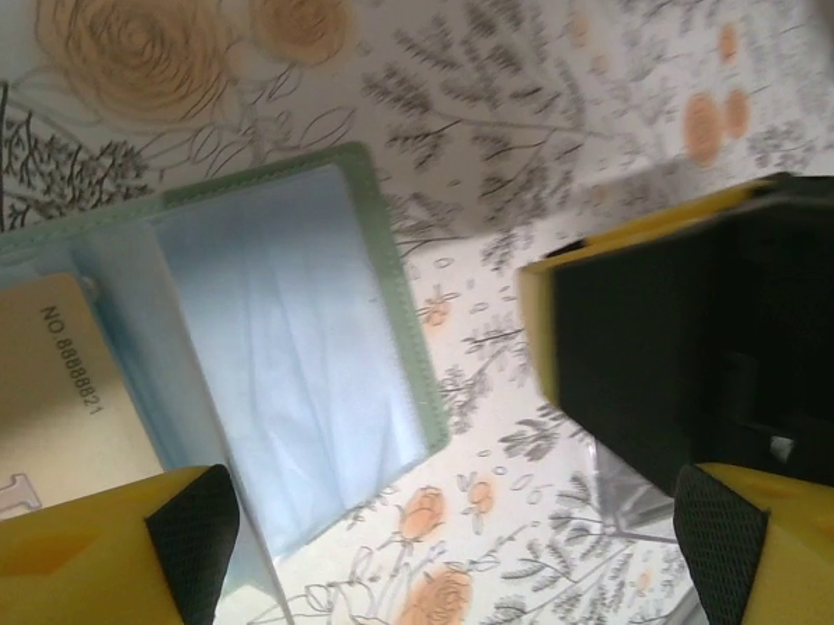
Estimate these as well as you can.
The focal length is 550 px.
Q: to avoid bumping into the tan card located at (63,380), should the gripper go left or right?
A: right
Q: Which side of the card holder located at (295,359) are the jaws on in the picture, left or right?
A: right
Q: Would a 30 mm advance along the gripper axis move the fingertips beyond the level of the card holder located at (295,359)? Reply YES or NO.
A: NO
